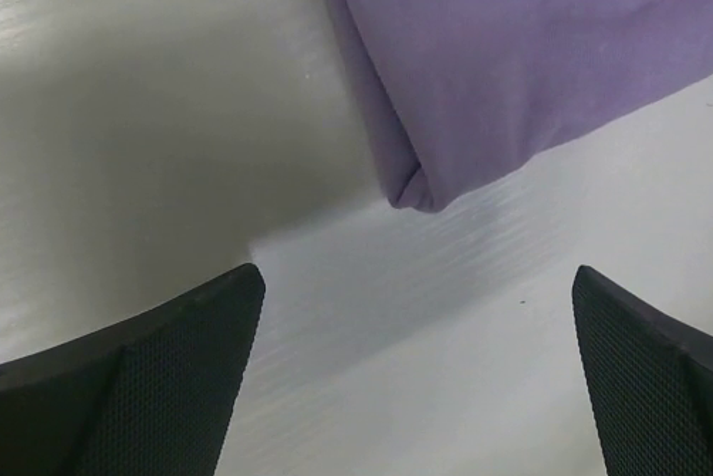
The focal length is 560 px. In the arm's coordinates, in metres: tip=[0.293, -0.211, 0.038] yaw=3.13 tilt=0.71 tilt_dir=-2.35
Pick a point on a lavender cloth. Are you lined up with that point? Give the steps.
Lavender cloth: at (531, 2)
Where the gripper would land if lowered vertically: (371, 237)
Gap right in the picture ~ 0.053 m
Gap up in the picture ~ 0.067 m
Picture right, in the arm's axes = (cos(yaw), sin(yaw)) = (cos(3.13), sin(3.13)) = (-1.000, 0.012)
Picture up, in the arm's axes = (-sin(yaw), cos(yaw)) = (-0.012, -1.000)
Move = gap right * picture right + gap up * picture up = 0.053 * (-1.000, 0.012) + 0.067 * (-0.012, -1.000) = (-0.054, -0.066) m
New position = tip + move = (0.293, -0.211) + (-0.054, -0.066) = (0.239, -0.277) m
Distance to move = sqrt((-0.054)**2 + (-0.066)**2) = 0.085 m
Lined up (within 0.02 m)? 0.085 >= 0.02, so no
